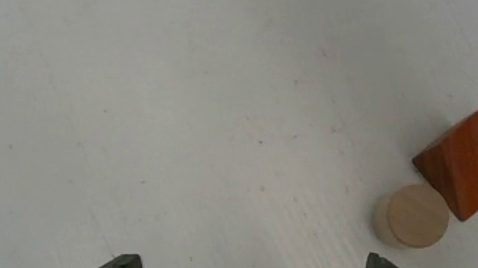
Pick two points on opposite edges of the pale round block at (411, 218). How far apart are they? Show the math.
Real size ~ 2.8 cm
Opposite edges: (411, 185), (411, 246)
Size in the image = 246 - 185 = 61 px
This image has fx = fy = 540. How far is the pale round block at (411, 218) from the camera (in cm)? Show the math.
Distance = focal length * real size / size in the image = 540 * 2.8 / 61 = 24.8 cm
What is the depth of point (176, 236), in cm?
27.0
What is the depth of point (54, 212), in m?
0.267
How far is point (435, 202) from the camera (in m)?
0.249
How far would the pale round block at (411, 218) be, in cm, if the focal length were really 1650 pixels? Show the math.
Distance = focal length * real size / size in the image = 1650 * 2.8 / 61 = 75.7 cm
